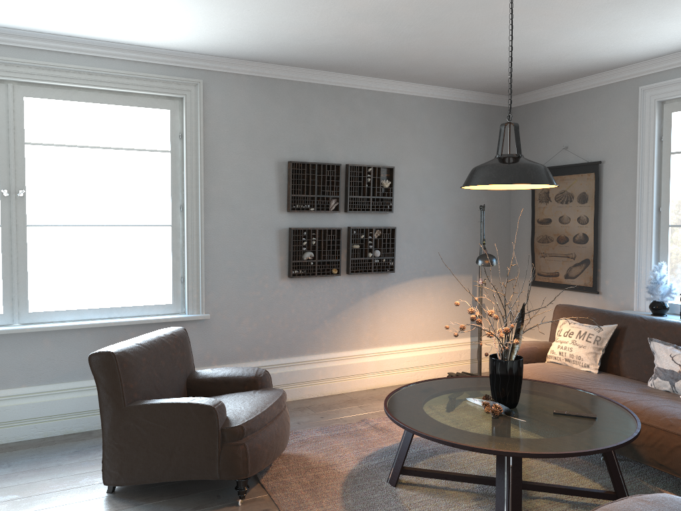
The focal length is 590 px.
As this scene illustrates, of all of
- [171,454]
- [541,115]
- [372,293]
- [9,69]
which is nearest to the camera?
[171,454]

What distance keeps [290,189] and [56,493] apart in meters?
2.67

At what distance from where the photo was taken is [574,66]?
4734 mm

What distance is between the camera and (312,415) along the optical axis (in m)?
4.53

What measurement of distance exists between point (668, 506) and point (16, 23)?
14.2ft

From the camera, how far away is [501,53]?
4.38 metres

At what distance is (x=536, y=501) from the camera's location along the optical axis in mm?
3089

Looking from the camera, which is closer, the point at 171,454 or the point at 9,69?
the point at 171,454

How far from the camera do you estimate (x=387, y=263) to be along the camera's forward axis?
5279mm

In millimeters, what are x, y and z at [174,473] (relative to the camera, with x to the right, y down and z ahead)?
(-866, 1157, 3080)

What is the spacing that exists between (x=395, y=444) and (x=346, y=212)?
2060mm

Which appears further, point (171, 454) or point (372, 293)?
point (372, 293)

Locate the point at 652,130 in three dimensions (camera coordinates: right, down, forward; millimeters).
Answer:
(2438, -946, 4615)

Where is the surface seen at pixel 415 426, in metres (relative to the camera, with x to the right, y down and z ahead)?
(0.37, 0.85, 2.87)

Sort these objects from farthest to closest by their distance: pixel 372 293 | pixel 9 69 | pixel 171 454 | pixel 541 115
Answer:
1. pixel 541 115
2. pixel 372 293
3. pixel 9 69
4. pixel 171 454

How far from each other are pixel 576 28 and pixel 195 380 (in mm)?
3341

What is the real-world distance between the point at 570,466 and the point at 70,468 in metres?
3.02

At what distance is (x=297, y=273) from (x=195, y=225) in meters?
0.95

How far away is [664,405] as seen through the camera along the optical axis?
3.35 m

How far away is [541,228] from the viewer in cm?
561

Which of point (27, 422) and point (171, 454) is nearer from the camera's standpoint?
point (171, 454)

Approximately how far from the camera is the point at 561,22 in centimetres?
371

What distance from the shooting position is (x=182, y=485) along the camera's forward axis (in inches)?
131
